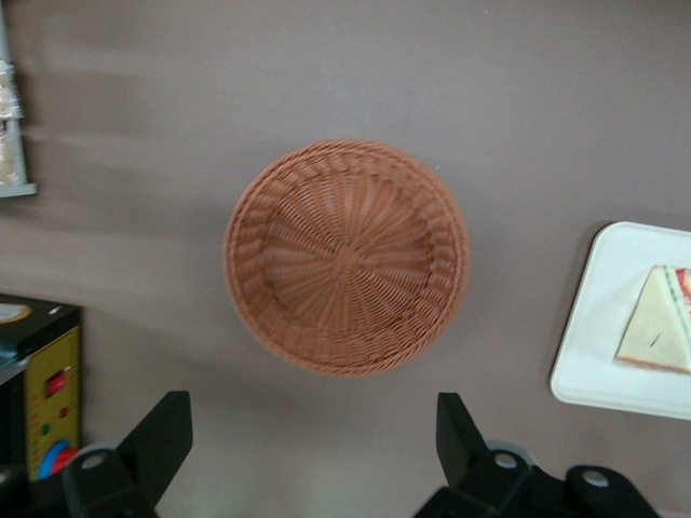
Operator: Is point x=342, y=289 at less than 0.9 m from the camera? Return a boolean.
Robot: true
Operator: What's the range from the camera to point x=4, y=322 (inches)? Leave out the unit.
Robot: 19.7
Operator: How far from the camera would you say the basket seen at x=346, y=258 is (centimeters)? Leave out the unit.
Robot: 54.5
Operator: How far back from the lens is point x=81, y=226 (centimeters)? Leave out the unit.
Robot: 54.9
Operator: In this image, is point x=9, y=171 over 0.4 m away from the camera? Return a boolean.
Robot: true
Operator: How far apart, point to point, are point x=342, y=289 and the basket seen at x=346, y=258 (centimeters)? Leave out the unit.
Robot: 4.3
